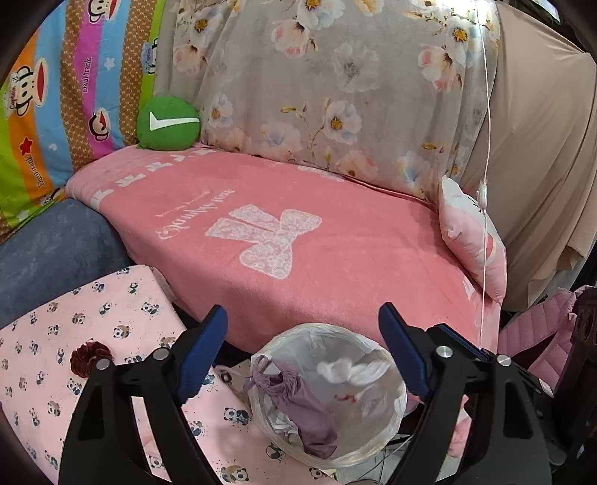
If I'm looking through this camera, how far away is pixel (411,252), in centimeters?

56.4 centimeters

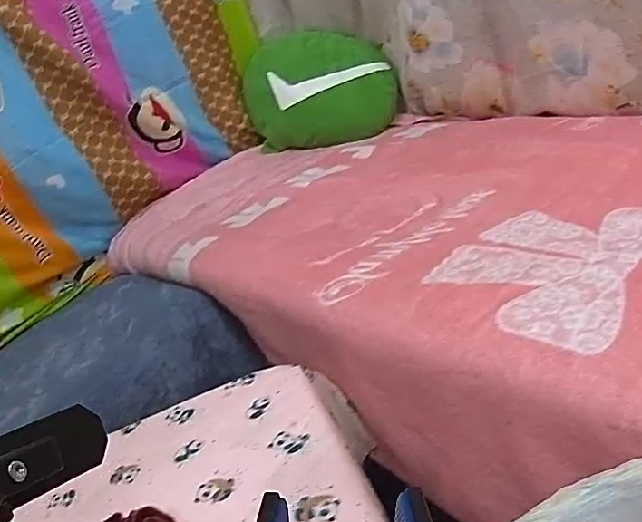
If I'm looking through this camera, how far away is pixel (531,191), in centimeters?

67.2 centimeters

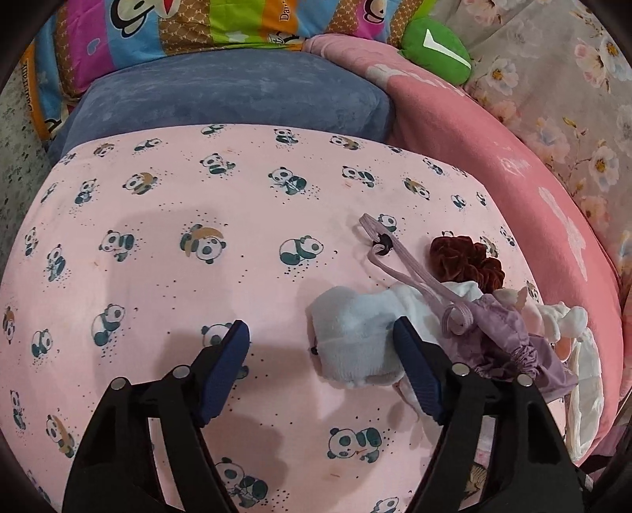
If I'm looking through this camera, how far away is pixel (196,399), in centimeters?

6.1 centimeters

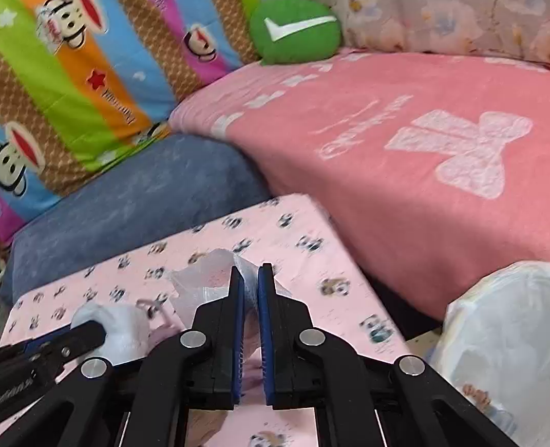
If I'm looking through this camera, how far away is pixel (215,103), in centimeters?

92.2 centimeters

